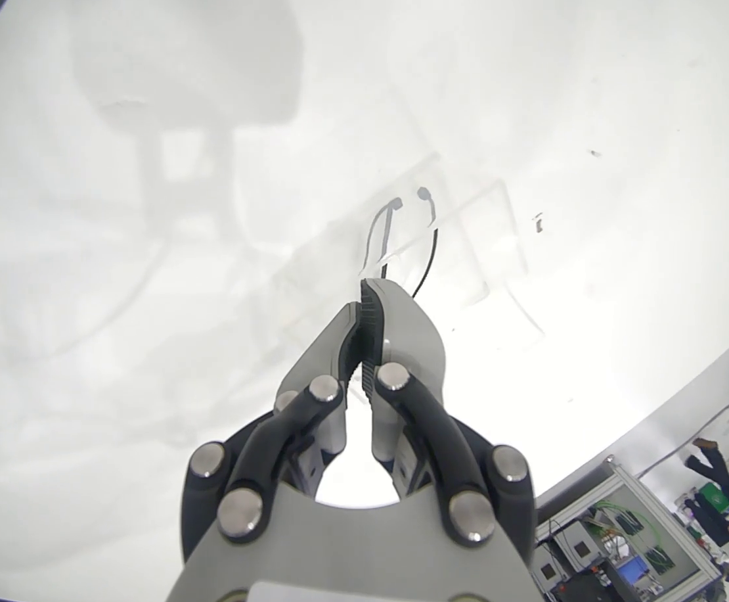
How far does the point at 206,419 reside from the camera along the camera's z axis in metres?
0.178

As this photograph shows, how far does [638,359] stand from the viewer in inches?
11.69

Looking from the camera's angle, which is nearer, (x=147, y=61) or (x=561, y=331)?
(x=147, y=61)

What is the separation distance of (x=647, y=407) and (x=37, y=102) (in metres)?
0.563

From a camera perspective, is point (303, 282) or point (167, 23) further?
point (303, 282)

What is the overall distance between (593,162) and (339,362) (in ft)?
0.559

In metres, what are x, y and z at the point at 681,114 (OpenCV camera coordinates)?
(0.176, -0.103, 0.165)

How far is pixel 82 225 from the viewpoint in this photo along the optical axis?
0.356ft

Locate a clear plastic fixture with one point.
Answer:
(481,232)

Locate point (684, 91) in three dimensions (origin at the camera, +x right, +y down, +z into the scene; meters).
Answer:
(0.172, -0.112, 0.157)

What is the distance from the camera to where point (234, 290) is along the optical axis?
142 millimetres

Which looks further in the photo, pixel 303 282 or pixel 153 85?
pixel 303 282

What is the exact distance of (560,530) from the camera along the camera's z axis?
240.3cm

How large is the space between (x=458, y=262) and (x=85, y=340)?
0.608 ft

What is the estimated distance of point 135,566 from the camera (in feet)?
0.772

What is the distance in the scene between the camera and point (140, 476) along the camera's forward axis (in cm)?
18.4

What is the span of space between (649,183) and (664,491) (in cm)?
566.8

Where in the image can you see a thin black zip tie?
[434, 246]

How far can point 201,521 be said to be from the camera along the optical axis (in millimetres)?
59
